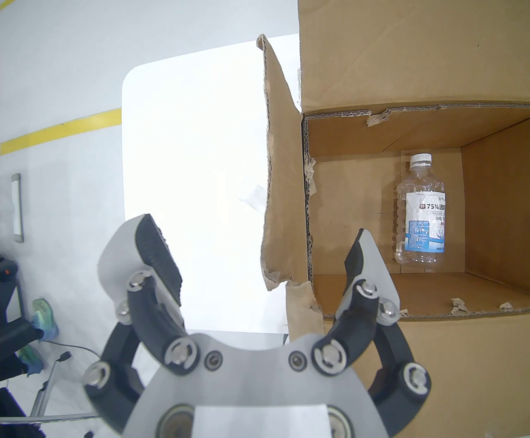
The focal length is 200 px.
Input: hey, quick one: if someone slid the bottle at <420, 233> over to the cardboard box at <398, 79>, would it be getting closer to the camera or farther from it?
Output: Closer.
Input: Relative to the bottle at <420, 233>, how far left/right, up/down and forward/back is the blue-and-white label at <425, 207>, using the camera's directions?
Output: Right by 0.8 centimetres, then up by 3.9 centimetres, then back by 0.2 centimetres.
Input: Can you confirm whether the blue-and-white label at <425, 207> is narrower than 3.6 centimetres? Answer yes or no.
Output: No.
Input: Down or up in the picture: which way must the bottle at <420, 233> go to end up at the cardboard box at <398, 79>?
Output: Up.
